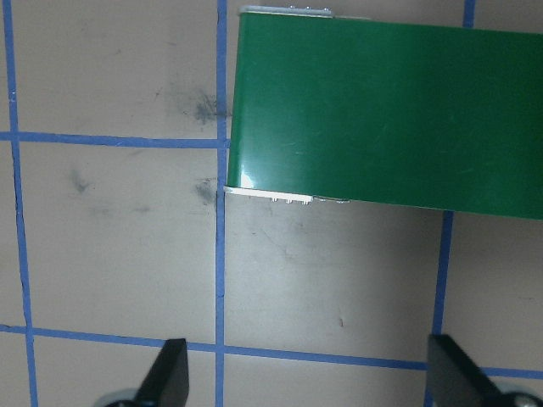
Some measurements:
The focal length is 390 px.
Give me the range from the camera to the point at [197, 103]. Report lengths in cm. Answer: 41.9 cm, roughly.
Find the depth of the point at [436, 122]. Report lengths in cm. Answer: Around 33.2 cm.
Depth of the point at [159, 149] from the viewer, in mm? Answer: About 431 mm.
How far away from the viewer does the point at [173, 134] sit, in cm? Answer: It's 42.7 cm away.
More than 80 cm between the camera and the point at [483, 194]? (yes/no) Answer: No
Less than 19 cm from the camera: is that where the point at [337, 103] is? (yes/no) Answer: No
